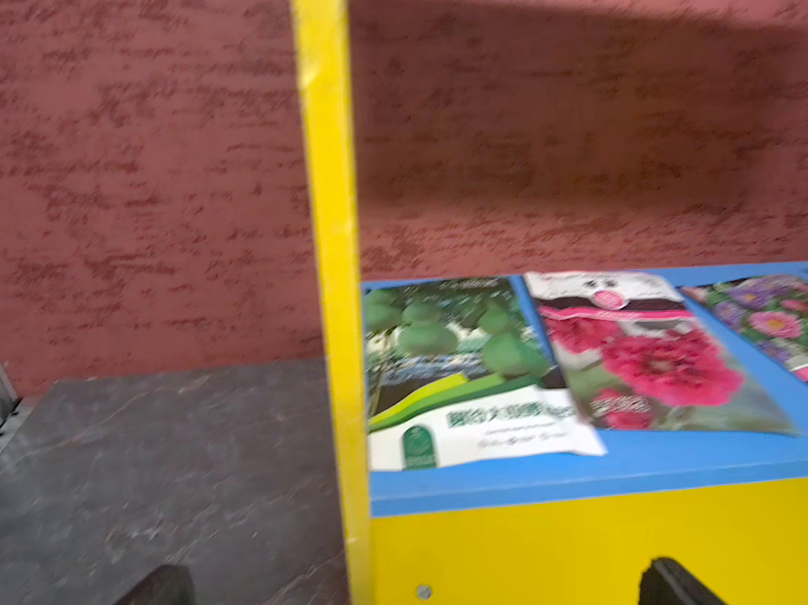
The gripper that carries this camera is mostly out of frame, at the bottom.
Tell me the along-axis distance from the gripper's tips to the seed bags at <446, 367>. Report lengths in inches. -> 6.7in
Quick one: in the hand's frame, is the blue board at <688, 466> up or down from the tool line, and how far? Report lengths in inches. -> Down 2.7in
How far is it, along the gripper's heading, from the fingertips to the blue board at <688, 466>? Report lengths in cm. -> 10.4cm
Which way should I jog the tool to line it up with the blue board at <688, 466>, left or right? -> Right
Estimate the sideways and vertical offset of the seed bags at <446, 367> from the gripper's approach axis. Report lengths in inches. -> Right 0.7in and down 2.3in
